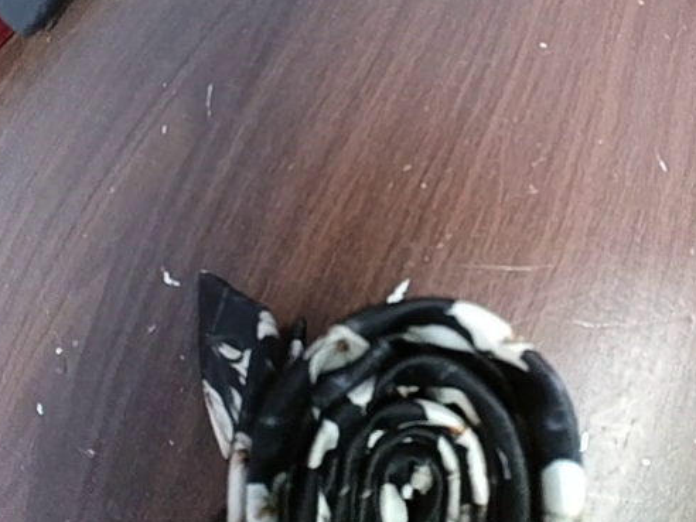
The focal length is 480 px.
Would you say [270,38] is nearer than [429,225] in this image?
No

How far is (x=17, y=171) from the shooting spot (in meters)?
0.164

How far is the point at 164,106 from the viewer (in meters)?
0.159

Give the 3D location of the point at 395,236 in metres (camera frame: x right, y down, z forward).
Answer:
(0.013, -0.007, 0.132)

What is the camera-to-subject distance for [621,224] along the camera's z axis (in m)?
0.123

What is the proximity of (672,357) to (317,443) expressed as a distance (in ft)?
0.325

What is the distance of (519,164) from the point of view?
0.436 feet

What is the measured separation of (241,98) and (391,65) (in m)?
0.052

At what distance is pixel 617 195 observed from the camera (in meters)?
0.126

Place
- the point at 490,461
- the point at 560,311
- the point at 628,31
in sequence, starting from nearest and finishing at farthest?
the point at 490,461
the point at 560,311
the point at 628,31

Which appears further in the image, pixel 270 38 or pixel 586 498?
pixel 270 38

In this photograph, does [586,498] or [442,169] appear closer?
[586,498]

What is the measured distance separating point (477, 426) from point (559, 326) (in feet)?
0.151

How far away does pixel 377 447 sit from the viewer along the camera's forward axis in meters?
0.094

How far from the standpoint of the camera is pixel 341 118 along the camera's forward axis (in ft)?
0.479

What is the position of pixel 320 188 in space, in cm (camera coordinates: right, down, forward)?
(-0.8, -2.1, 14.0)

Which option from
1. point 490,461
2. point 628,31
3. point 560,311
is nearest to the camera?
point 490,461

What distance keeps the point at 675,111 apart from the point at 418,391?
0.130 m

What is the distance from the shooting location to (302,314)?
130 millimetres

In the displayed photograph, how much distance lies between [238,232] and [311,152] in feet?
0.109

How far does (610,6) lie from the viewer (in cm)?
14.6

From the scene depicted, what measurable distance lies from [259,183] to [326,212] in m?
0.024

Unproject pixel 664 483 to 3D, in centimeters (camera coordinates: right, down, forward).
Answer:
(8.5, 6.2, 10.0)
